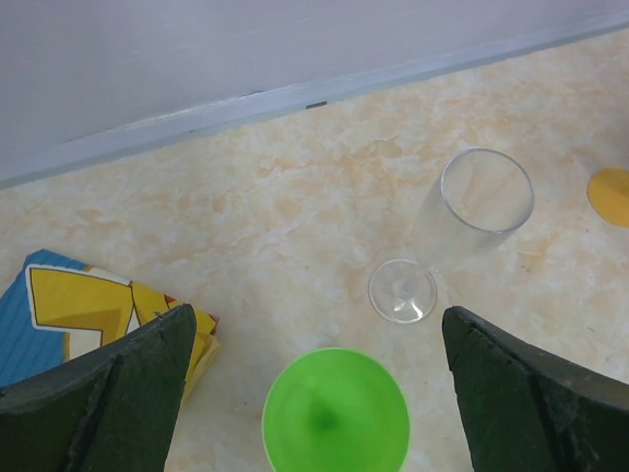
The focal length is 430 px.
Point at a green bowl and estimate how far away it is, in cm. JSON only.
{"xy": [336, 426], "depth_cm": 26.5}
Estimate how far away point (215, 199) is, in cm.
46.0
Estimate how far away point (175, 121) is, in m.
0.487
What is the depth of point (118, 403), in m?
0.095
